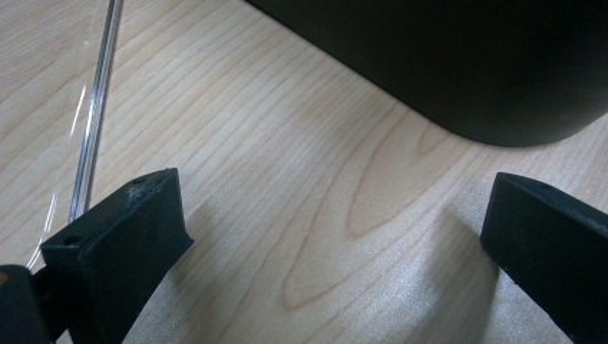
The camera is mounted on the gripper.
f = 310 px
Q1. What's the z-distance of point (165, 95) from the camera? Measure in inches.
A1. 4.7 in.

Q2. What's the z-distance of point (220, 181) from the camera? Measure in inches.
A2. 4.1 in.

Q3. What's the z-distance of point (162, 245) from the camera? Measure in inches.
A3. 3.0 in.

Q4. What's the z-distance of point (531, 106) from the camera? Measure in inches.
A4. 3.4 in.

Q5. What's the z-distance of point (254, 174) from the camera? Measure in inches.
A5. 4.1 in.

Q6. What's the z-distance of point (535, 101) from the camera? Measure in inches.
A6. 3.3 in.

